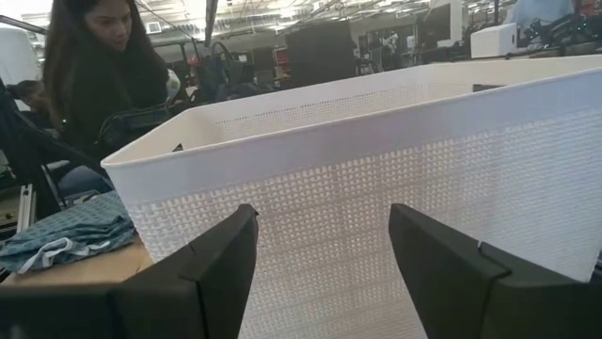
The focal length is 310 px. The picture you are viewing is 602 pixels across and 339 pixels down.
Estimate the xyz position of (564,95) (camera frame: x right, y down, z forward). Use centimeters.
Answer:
(16.3, -4.6, 18.8)

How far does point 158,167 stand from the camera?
15.9cm

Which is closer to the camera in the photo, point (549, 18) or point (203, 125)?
point (203, 125)

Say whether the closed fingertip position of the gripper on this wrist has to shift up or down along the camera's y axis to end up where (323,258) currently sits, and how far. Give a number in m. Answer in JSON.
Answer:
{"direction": "down", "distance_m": 0.038}

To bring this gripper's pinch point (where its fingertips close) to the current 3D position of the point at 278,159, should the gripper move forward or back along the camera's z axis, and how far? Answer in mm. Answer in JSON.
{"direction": "forward", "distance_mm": 61}

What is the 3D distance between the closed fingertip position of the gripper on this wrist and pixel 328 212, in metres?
0.079

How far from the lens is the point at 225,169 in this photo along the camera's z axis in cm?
16.6

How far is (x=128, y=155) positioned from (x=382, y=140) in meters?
0.154

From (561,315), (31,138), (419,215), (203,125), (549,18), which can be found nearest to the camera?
(561,315)

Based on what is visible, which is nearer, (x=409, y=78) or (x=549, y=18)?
(x=409, y=78)

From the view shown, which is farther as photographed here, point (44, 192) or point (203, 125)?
point (44, 192)

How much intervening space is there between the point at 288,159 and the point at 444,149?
9.6 cm

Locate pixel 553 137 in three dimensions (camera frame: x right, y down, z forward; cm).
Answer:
(16.5, -2.1, 19.8)

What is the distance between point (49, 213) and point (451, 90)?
31.92 inches

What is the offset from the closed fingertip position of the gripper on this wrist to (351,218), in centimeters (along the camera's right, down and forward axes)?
(2.1, 1.2, 8.2)

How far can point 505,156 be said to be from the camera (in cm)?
19.7

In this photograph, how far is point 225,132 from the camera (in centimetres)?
45.4

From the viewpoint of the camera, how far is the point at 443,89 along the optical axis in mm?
442

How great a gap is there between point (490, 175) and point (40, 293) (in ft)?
0.744

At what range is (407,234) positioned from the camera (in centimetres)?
9.3

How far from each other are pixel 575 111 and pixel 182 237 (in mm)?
256

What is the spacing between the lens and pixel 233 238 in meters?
0.076

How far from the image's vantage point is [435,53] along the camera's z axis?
4.011m

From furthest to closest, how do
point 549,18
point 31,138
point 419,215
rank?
point 549,18, point 31,138, point 419,215

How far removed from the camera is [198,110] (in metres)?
0.424

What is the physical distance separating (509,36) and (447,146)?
145.39 inches

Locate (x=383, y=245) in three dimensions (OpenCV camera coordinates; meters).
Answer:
(0.055, 0.050, 0.204)
